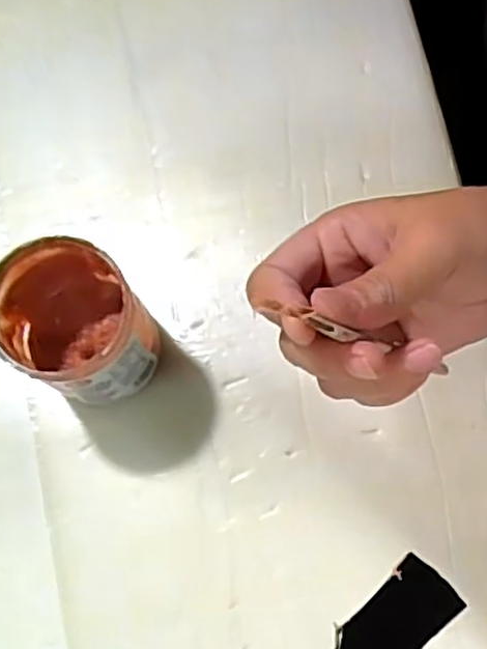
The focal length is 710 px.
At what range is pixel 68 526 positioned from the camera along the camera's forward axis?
0.482 m

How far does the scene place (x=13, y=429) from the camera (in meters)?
0.512

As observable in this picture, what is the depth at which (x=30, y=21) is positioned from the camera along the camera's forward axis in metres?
0.628

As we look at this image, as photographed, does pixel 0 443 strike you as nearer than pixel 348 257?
No

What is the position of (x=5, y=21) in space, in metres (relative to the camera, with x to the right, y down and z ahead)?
(-0.175, -0.223, 0.632)

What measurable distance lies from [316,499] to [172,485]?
0.321 feet

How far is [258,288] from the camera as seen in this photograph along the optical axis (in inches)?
10.25

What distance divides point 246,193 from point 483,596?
33.4 centimetres

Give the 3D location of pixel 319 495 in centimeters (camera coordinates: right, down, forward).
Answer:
(5.1, 11.5, 46.6)

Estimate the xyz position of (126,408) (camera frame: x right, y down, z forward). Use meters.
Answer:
(-0.080, 0.061, 0.509)

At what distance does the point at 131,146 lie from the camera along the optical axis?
59.4 cm

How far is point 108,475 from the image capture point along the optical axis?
49.1cm

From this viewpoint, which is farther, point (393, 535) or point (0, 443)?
point (0, 443)

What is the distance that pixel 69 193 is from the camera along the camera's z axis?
1.917 feet

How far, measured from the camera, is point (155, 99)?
0.592m

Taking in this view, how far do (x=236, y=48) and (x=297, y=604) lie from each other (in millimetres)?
427

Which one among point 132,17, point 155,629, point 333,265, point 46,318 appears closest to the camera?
point 333,265

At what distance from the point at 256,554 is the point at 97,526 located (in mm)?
108

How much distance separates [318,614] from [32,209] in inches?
14.31

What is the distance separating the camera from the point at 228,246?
1.778 ft

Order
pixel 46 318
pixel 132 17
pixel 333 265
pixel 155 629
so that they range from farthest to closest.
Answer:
pixel 132 17 → pixel 46 318 → pixel 155 629 → pixel 333 265

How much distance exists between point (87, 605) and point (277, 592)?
12.5 cm

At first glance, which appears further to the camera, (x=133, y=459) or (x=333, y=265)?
(x=133, y=459)
